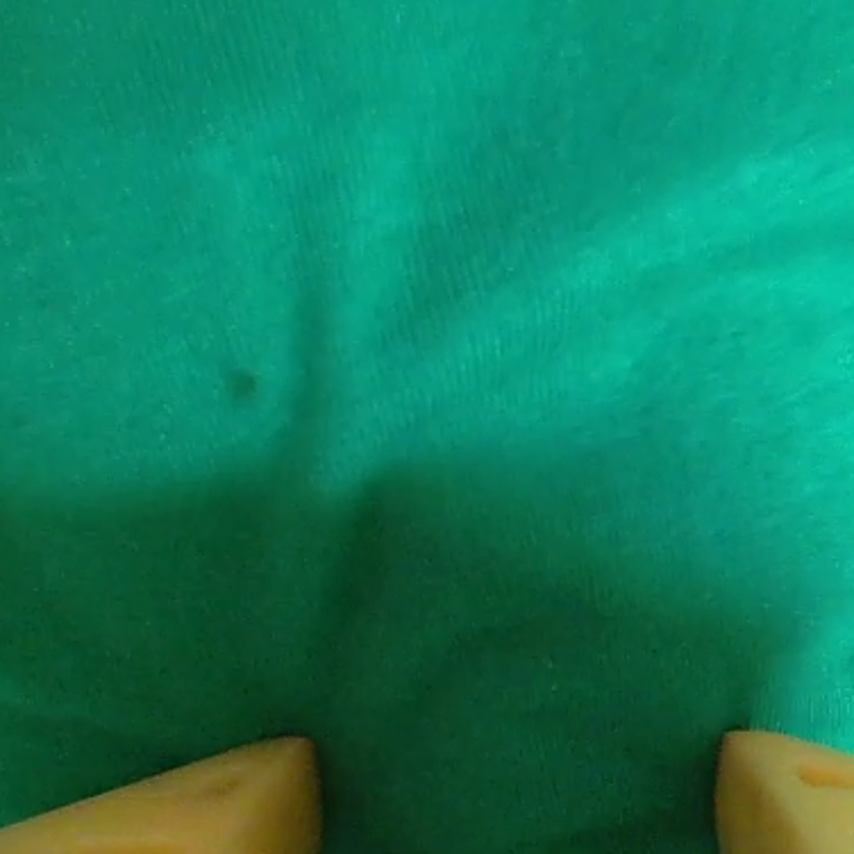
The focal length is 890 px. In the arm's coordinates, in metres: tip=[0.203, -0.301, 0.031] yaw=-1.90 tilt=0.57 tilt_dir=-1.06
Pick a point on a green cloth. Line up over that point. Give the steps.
Green cloth: pixel (518, 246)
Going straight down, the gripper lands at: (519, 774)
Gap right in the image ≈ -0.002 m
Gap up in the image ≈ 0.054 m
Image right, in the arm's axes = (cos(yaw), sin(yaw)) = (cos(-1.90), sin(-1.90)) = (-0.323, -0.946)
Image up, in the arm's axes = (-sin(yaw), cos(yaw)) = (0.946, -0.323)
Move = gap right × image right + gap up × image up = -0.002 × (-0.323, -0.946) + 0.054 × (0.946, -0.323) = (0.052, -0.016) m
New position = tip + move = (0.203, -0.301) + (0.052, -0.016) = (0.255, -0.317) m
Length of the move = √(0.052² + (-0.016)²) = 0.054 m
Lined up before moving (within 0.02 m)? 0.054 ≥ 0.02, so no
